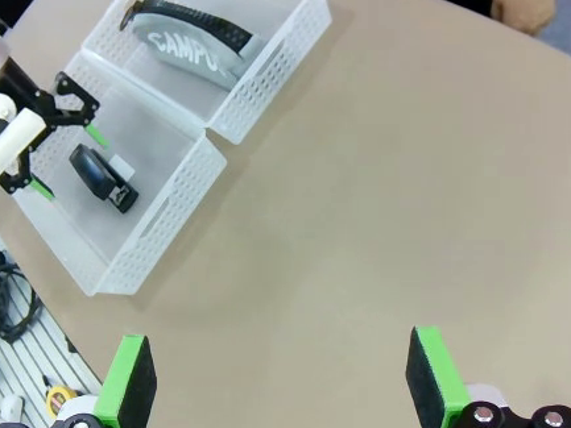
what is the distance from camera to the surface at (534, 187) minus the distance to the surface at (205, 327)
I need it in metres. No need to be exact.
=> -0.08m
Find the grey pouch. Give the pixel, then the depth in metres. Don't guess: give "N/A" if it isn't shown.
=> (197, 38), 0.52m
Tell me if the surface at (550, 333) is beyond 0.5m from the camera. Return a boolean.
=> false
